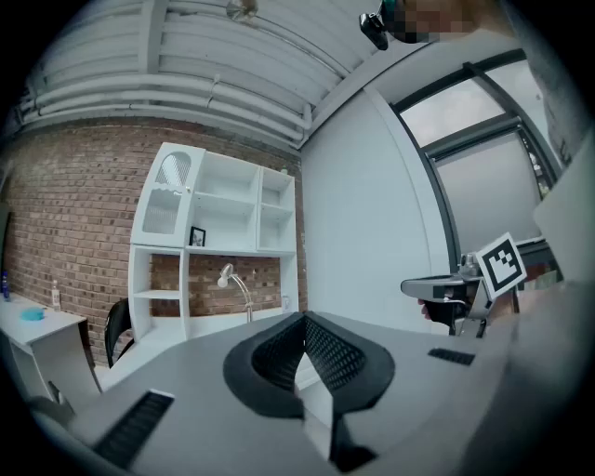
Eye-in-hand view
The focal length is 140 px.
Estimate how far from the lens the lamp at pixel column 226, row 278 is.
0.614 metres
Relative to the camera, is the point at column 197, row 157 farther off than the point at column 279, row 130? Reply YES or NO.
NO
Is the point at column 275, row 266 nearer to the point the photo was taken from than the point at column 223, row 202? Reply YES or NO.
NO
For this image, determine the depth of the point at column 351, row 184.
1.017 metres
